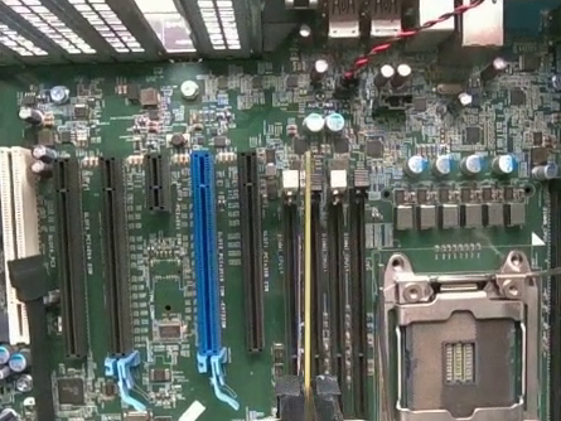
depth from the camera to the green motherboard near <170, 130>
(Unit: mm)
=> 228 millimetres.
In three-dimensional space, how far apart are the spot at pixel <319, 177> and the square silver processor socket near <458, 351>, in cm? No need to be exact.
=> 11 centimetres.
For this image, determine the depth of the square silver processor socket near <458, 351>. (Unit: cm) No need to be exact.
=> 23 centimetres.
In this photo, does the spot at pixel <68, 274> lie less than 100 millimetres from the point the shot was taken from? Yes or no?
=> No.
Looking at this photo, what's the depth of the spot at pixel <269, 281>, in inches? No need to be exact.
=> 9 inches.
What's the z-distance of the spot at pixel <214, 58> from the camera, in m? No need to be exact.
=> 0.23 metres.
